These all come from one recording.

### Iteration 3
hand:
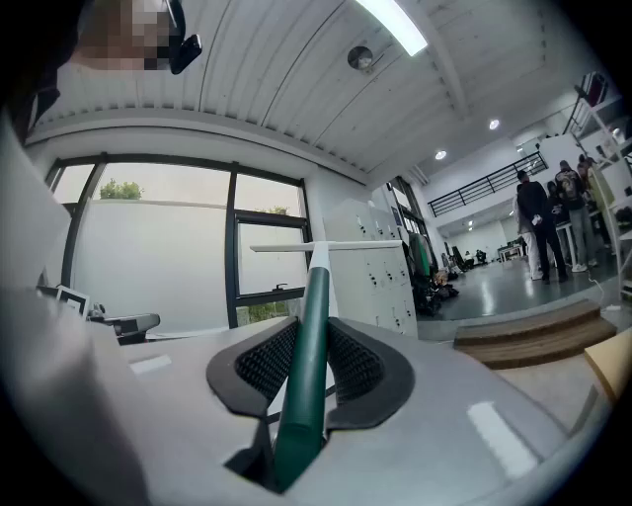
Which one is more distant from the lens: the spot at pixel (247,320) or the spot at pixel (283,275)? spot at pixel (283,275)
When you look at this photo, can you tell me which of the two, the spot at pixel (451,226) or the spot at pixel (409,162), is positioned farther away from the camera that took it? spot at pixel (451,226)
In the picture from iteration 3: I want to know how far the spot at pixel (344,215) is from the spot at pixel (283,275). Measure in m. 0.85
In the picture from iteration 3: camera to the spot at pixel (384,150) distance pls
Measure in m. 1.88

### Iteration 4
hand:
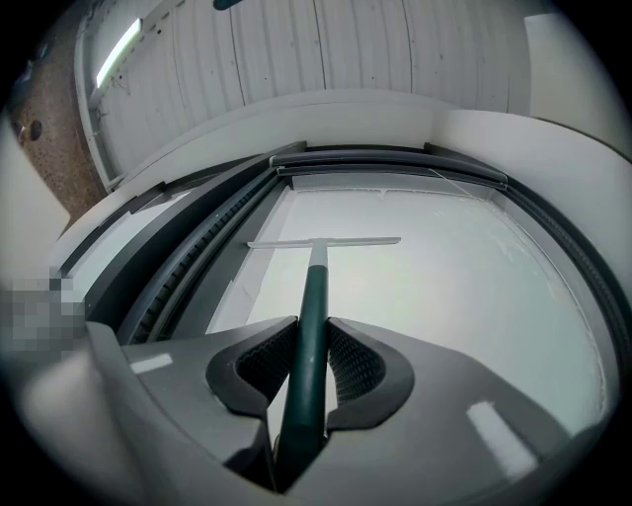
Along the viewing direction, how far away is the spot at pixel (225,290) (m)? 0.18
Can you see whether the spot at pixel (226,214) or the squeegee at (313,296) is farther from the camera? spot at pixel (226,214)
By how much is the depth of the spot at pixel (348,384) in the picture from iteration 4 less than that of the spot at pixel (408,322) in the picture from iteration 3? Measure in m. 1.19

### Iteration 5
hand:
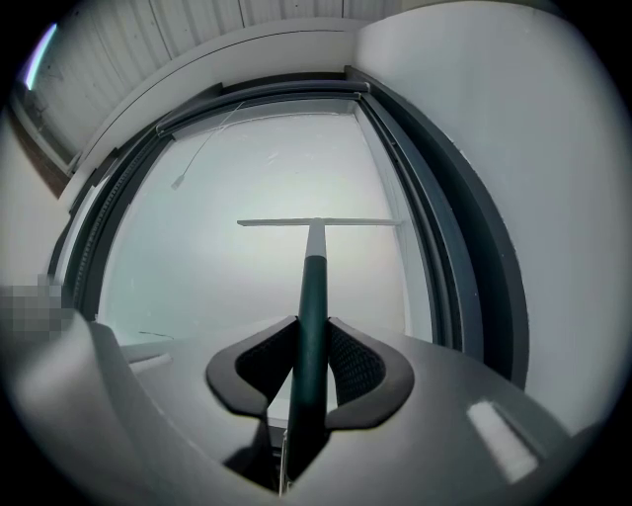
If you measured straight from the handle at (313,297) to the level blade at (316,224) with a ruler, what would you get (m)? 0.07
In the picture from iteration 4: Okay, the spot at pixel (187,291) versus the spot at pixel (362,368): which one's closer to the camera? spot at pixel (362,368)
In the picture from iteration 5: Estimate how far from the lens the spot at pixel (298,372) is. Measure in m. 0.08
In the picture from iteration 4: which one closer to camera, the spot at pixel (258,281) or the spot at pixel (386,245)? spot at pixel (258,281)
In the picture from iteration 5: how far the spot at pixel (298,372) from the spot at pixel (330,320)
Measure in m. 0.04
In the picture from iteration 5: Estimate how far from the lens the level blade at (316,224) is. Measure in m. 0.15
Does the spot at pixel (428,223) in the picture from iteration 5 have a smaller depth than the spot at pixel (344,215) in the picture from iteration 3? Yep
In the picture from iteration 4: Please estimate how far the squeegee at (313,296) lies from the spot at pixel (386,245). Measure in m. 0.17
